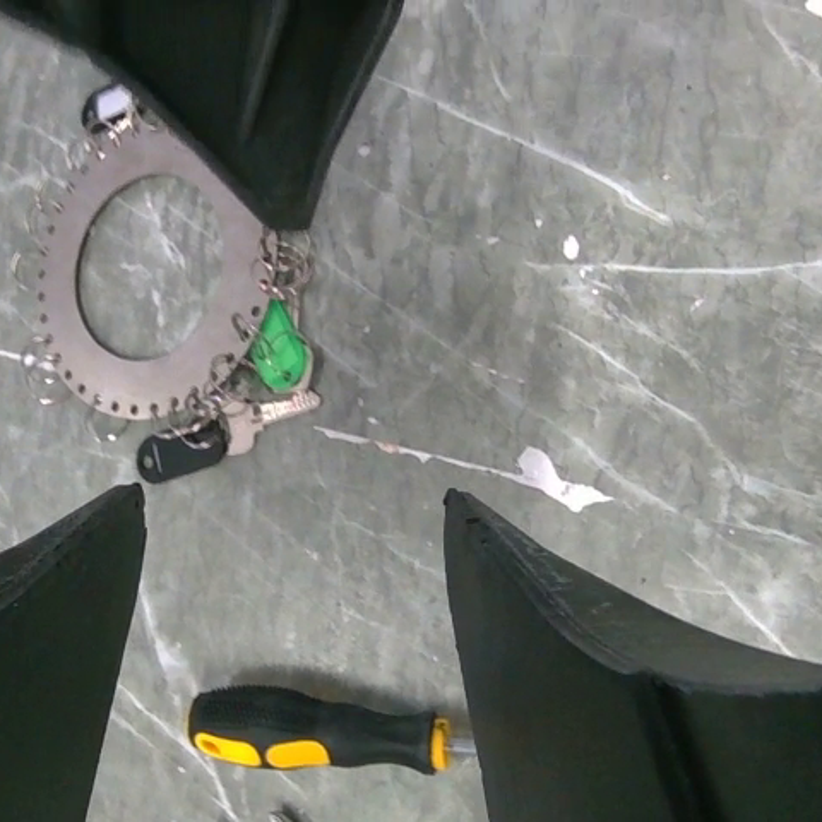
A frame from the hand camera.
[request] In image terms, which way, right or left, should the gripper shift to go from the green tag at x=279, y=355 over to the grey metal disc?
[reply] left
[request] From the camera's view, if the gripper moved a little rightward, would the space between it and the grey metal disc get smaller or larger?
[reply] larger
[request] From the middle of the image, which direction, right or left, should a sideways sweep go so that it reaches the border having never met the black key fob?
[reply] right
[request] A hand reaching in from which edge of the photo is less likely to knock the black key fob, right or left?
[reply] right
